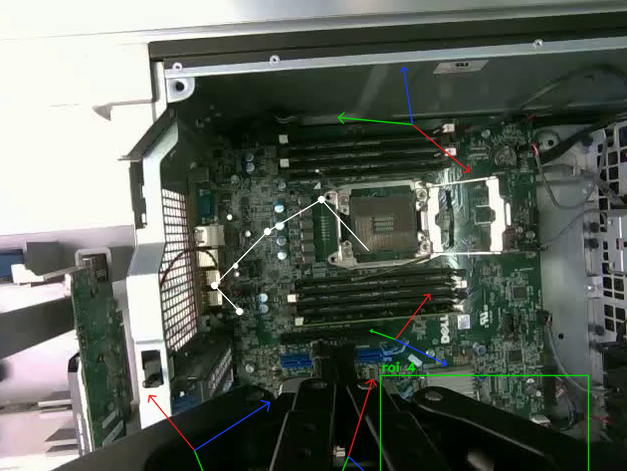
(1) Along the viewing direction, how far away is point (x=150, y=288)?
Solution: Approximately 7.9 in.
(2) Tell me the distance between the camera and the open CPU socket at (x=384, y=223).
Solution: Approximately 13.9 in.
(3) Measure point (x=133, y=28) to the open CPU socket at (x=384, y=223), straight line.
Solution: Approximately 9.4 in.
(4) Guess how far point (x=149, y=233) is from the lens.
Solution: Approximately 8.5 in.
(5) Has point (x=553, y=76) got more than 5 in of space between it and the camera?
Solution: Yes.
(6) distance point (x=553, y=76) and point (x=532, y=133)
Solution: Approximately 3.8 in.
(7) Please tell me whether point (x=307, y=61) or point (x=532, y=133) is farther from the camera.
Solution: Point (x=532, y=133).
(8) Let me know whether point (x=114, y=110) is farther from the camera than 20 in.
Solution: No.
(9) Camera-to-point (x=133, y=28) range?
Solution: Approximately 7.8 in.
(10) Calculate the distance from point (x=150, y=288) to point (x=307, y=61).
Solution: Approximately 5.6 in.
